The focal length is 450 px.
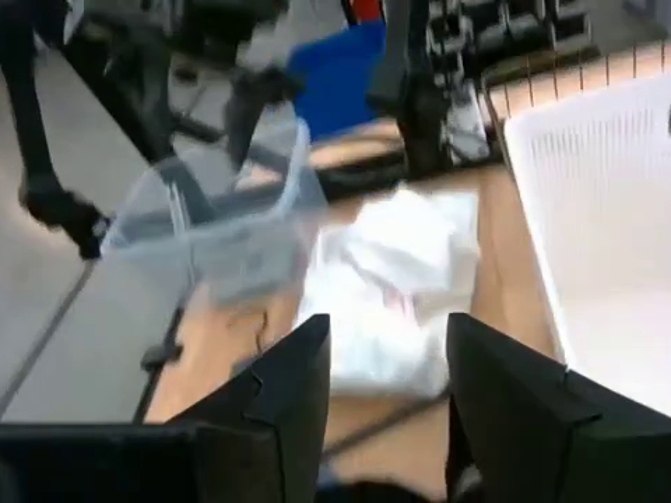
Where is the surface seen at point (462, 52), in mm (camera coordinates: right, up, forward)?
(610, 958, 2154)

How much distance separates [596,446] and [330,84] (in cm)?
246.6

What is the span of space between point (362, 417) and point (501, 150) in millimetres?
407

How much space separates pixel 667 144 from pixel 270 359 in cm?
35.2

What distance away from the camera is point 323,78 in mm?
2331

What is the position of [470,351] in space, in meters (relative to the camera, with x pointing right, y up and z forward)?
(0.027, -0.020, 0.089)

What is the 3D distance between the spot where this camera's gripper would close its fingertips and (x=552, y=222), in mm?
298

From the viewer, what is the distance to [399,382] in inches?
15.91

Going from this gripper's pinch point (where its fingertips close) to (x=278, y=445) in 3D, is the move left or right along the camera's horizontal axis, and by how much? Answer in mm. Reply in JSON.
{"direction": "left", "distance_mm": 19}

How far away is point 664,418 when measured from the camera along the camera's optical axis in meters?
0.057

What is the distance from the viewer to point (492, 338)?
0.087 m

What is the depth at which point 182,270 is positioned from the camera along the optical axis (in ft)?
1.839

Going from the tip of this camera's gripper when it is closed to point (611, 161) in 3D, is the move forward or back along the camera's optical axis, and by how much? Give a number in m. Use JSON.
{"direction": "forward", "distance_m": 0.214}

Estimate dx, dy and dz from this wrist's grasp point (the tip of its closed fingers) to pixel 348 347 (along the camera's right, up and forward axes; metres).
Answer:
(0.001, -0.071, 0.314)

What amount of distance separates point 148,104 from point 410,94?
0.330 metres

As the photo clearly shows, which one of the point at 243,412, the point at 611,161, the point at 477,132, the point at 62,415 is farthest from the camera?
the point at 62,415

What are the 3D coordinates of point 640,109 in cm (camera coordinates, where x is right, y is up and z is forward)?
(20.8, 9.6, 30.0)

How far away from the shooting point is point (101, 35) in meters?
0.318

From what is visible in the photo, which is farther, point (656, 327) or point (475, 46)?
point (475, 46)

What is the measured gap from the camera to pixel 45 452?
35mm

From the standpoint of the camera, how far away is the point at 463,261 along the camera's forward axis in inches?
18.30

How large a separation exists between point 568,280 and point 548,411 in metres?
0.376

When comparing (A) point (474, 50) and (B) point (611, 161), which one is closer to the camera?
(B) point (611, 161)

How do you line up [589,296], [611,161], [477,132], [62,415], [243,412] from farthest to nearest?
[62,415] > [477,132] > [589,296] > [611,161] > [243,412]

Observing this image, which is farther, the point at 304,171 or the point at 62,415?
the point at 62,415

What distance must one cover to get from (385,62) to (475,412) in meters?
0.532

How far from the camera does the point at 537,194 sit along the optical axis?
339 millimetres
